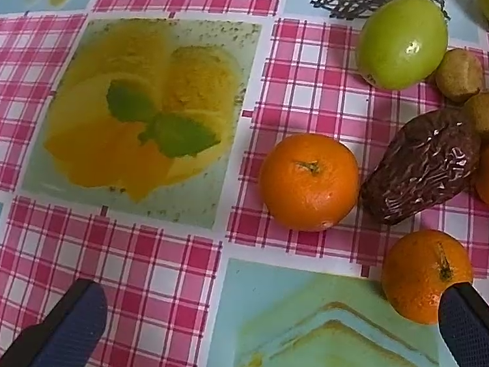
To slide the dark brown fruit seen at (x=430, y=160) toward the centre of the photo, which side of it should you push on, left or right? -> Right.
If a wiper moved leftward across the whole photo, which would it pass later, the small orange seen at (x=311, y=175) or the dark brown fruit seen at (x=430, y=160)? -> The small orange.
